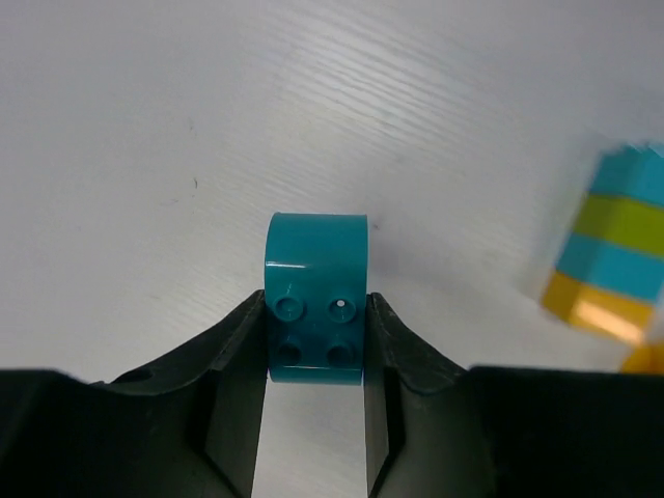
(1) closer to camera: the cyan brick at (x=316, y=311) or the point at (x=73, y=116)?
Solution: the cyan brick at (x=316, y=311)
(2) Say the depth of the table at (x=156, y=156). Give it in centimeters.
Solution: approx. 21.4 centimeters
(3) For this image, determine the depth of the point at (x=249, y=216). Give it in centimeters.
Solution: approx. 21.4 centimeters
